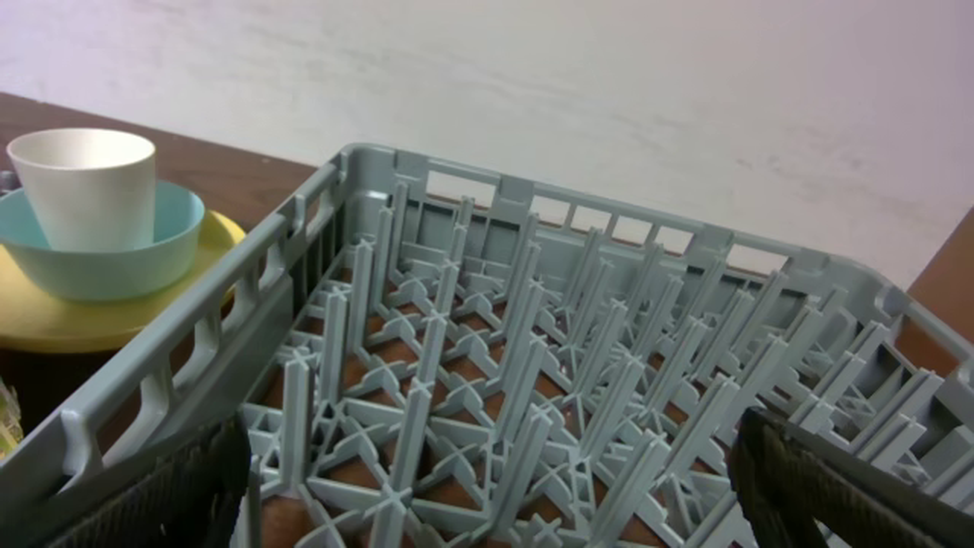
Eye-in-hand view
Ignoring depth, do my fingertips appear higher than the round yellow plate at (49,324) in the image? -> no
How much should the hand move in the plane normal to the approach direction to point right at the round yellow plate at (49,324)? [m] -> left: 0.265, down: 0.082
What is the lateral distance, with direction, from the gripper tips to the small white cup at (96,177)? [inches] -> left: 9.4
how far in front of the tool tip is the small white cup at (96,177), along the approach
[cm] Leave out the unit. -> 22.2
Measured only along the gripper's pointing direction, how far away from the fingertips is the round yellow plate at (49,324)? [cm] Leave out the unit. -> 18.4
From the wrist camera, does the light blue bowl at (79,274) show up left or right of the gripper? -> left
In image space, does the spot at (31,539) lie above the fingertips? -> no
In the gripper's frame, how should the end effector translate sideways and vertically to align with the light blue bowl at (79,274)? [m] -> left: 0.249, down: 0.055
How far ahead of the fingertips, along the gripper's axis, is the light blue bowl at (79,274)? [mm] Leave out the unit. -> 199
